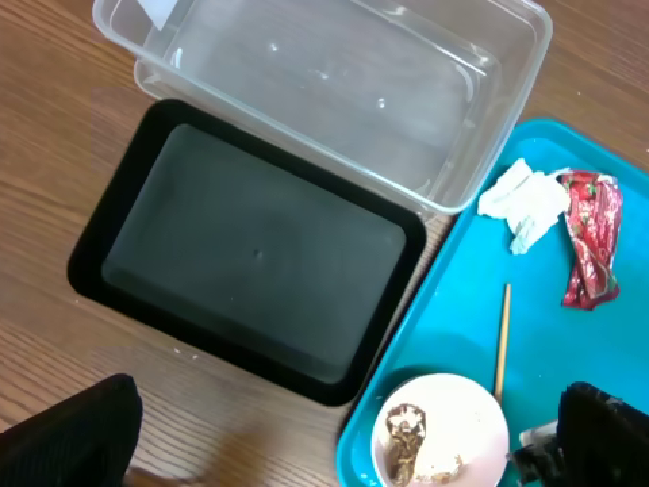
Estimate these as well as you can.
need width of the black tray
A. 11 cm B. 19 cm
B.

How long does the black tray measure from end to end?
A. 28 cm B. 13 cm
A.

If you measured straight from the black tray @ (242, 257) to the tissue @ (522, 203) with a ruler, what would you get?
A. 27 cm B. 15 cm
A.

